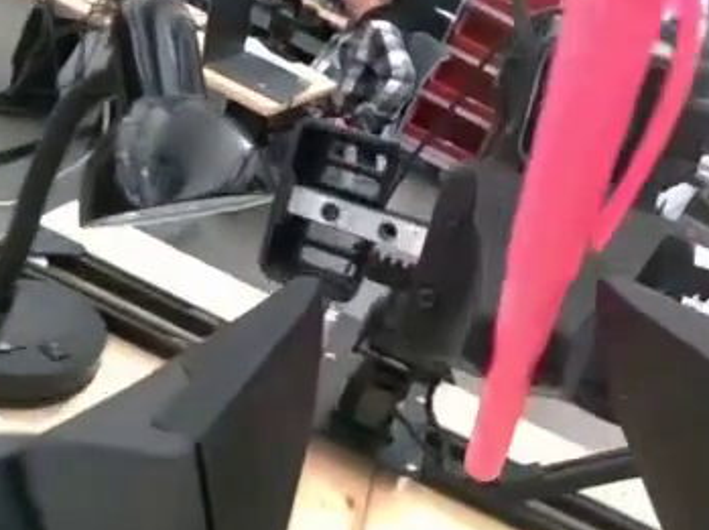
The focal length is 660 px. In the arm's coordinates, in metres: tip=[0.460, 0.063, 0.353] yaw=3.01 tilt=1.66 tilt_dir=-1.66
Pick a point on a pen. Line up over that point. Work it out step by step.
Pen: pixel (584, 149)
Going straight down, the gripper lands at: (466, 311)
Gap right in the image ≈ -0.001 m
Gap up in the image ≈ -0.014 m (measured in the arm's xy plane; from this camera angle, the point appears above the landing spot)
Image right, in the arm's axes = (cos(yaw), sin(yaw)) = (cos(3.01), sin(3.01)) = (-0.991, 0.131)
Image up, in the arm's axes = (-sin(yaw), cos(yaw)) = (-0.131, -0.991)
Move = gap right × image right + gap up × image up = -0.001 × (-0.991, 0.131) + (-0.014) × (-0.131, -0.991) = (0.003, 0.014) m
New position = tip + move = (0.460, 0.063) + (0.003, 0.014) = (0.463, 0.077) m
Length of the move = √(0.003² + 0.014²) = 0.014 m
Lined up before moving (within 0.02 m)? 0.014 < 0.02, so yes
